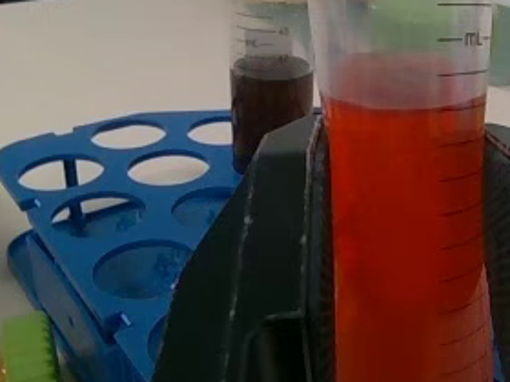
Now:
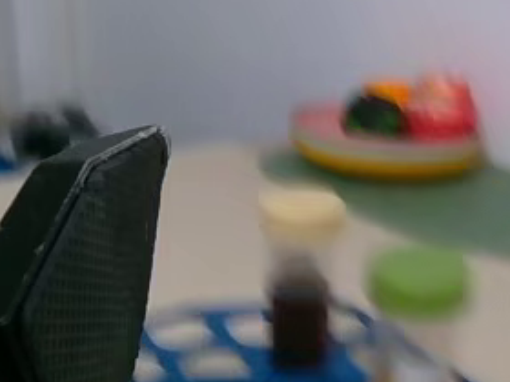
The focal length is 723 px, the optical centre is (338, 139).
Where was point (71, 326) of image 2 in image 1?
on the gripper
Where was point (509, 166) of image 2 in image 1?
[496, 6]
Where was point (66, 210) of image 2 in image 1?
on the gripper
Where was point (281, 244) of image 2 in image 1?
[246, 0]
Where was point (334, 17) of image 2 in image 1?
out of view
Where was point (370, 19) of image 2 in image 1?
out of view
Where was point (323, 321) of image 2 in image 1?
[298, 102]
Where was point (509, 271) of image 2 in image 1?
[501, 99]
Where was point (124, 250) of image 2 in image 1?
on the gripper
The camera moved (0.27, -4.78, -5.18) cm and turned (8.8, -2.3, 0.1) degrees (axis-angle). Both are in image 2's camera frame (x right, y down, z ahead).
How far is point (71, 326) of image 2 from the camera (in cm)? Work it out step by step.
Same point in image 1: it moves with the camera, so can't triangulate
Depth ≈ 7.0 cm
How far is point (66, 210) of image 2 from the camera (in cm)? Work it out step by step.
Same point in image 1: it moves with the camera, so can't triangulate
Depth ≈ 7.0 cm
